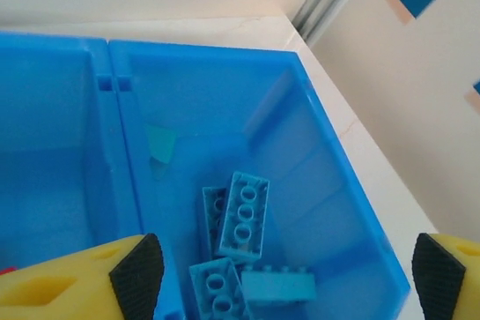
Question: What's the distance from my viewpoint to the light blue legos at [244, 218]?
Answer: 10.4 in

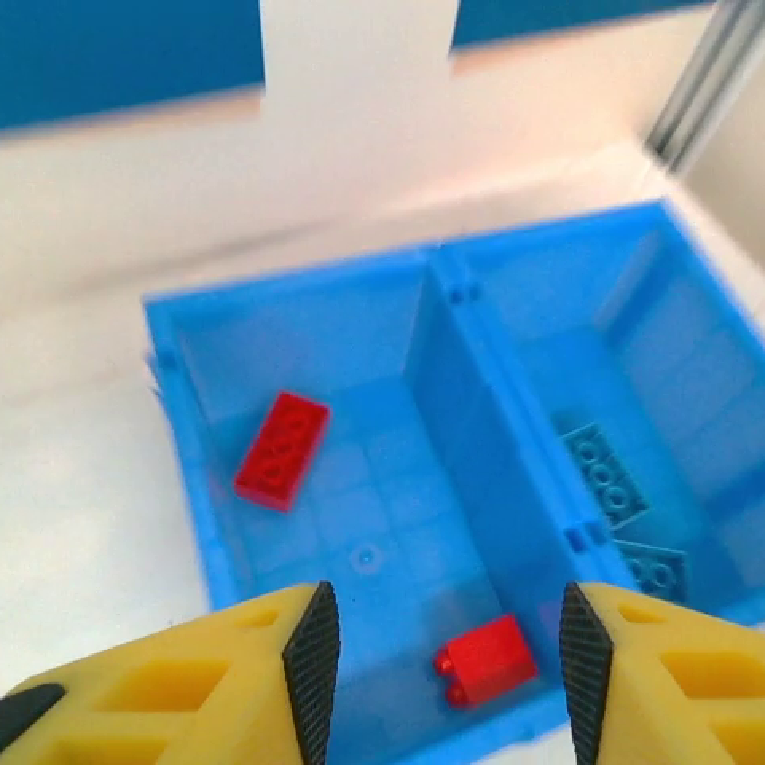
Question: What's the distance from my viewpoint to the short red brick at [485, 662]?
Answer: 12.1 in

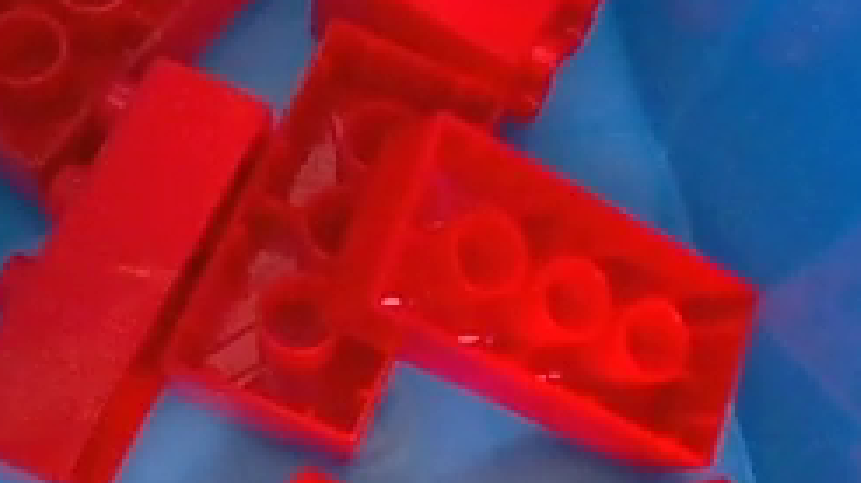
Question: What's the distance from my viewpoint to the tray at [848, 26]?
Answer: 7.2 in

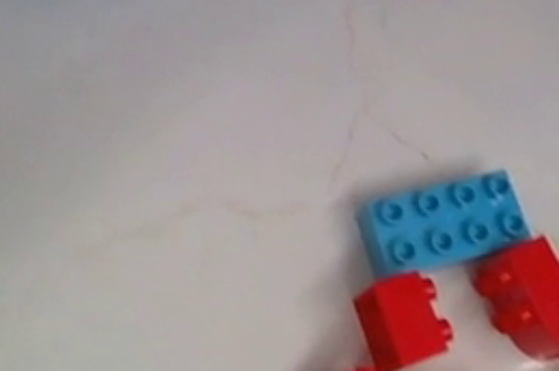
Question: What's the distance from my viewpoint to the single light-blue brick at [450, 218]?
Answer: 13.4 in

